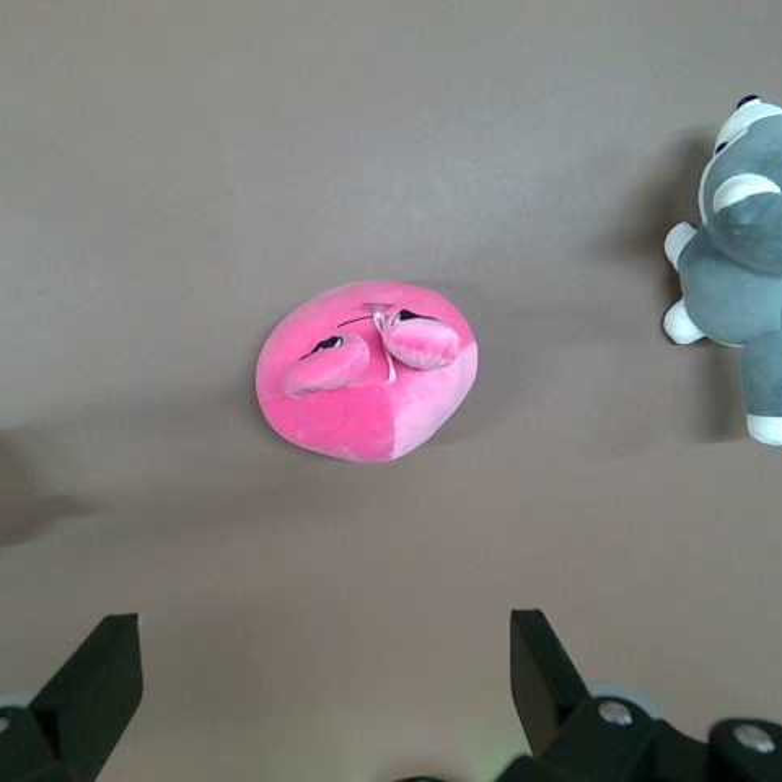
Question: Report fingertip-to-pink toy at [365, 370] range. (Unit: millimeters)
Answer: Around 296 millimeters

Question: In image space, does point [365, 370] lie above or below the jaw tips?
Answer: Above

